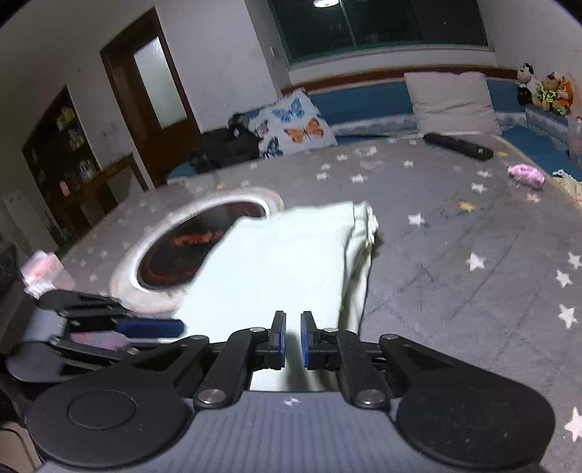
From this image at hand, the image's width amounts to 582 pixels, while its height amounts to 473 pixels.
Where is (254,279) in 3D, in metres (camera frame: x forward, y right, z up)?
(0.238, -0.032, -0.024)

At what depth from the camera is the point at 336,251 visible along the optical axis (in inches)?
8.78

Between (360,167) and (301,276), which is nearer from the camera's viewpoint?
(301,276)

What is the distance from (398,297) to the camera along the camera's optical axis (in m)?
0.215

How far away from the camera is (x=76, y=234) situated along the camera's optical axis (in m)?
2.520

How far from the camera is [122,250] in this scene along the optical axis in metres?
0.484

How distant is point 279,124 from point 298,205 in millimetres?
1417

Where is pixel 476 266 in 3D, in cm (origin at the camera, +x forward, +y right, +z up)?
(20.8, 17.2, -1.3)

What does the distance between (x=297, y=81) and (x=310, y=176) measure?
2.246 m

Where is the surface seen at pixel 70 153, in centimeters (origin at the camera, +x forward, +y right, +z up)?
(270.5, -313.6, 142.1)

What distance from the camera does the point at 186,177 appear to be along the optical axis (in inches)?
59.40

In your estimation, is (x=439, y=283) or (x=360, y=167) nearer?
(x=439, y=283)

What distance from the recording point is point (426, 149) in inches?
17.80

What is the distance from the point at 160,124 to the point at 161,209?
2.496m

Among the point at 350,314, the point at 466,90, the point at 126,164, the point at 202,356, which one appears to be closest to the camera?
the point at 202,356

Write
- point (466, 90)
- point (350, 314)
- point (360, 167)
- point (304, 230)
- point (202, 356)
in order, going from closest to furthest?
point (202, 356) < point (350, 314) < point (304, 230) < point (360, 167) < point (466, 90)

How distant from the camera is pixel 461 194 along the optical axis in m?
0.304

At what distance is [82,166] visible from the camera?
89.04 inches

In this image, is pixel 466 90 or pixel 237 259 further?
pixel 466 90

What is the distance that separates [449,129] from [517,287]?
160.4 cm

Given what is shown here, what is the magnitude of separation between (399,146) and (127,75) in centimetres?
300.7

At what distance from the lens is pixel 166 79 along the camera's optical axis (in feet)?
6.932

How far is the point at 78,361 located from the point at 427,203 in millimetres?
392
